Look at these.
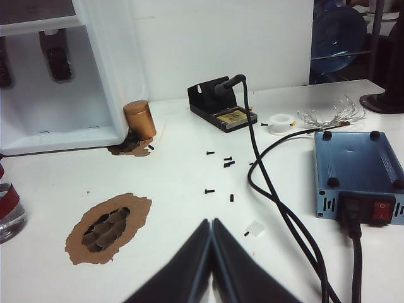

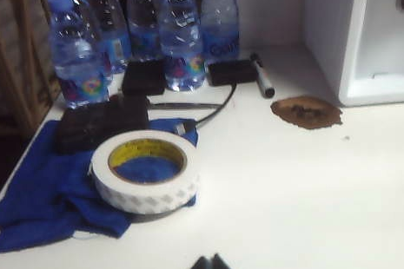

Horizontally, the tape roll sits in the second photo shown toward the left.
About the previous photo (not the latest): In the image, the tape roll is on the right.
